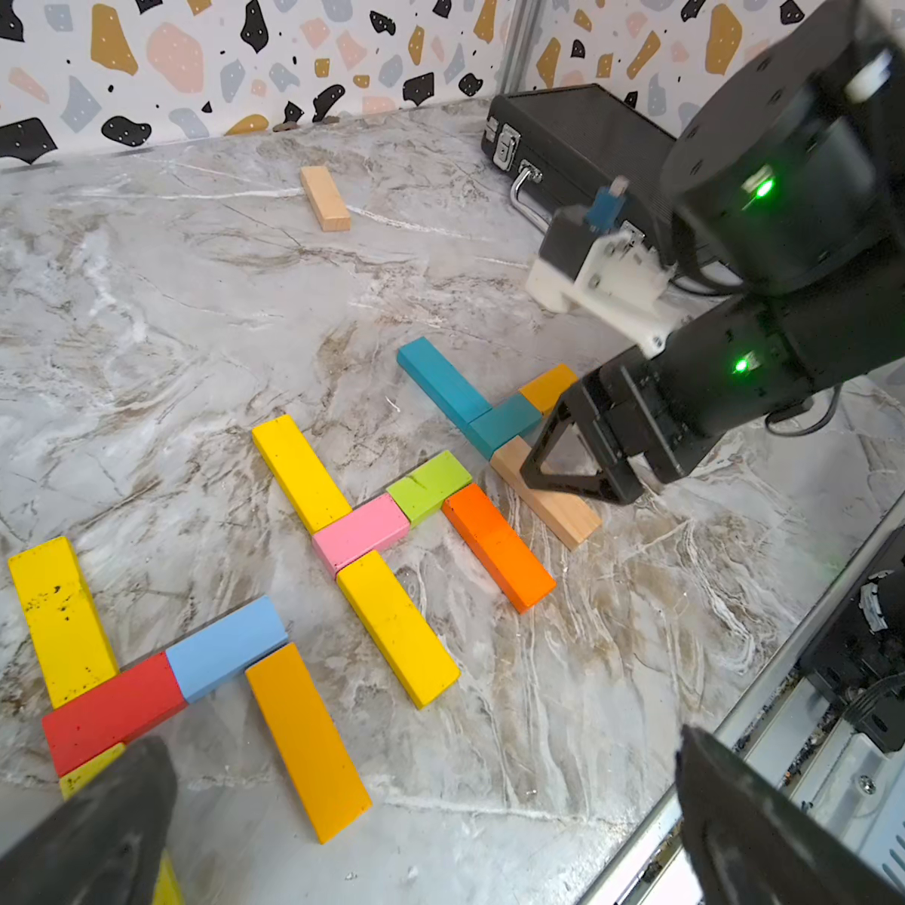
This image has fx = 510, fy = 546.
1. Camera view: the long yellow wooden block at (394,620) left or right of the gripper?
Left for the long yellow wooden block at (394,620).
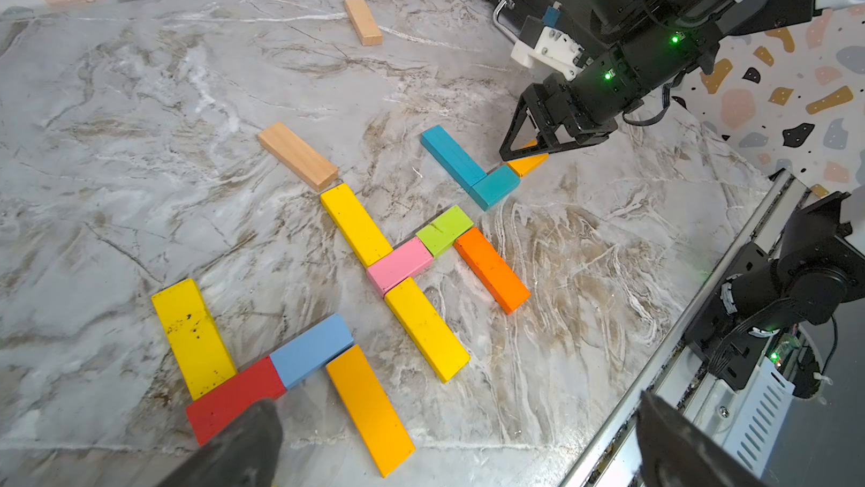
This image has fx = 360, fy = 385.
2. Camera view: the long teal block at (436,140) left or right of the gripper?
Left for the long teal block at (436,140).
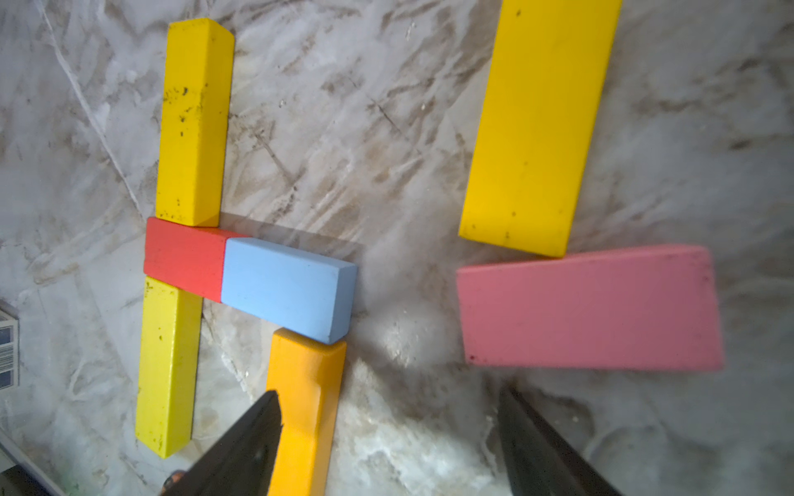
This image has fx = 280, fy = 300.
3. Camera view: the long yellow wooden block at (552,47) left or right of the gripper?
Right for the long yellow wooden block at (552,47).
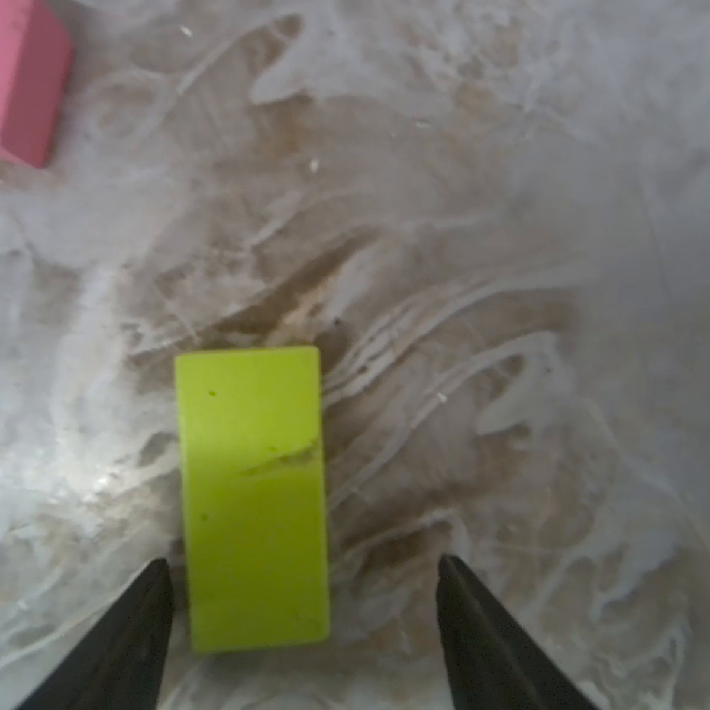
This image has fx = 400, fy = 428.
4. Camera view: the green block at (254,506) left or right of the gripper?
Left for the green block at (254,506).
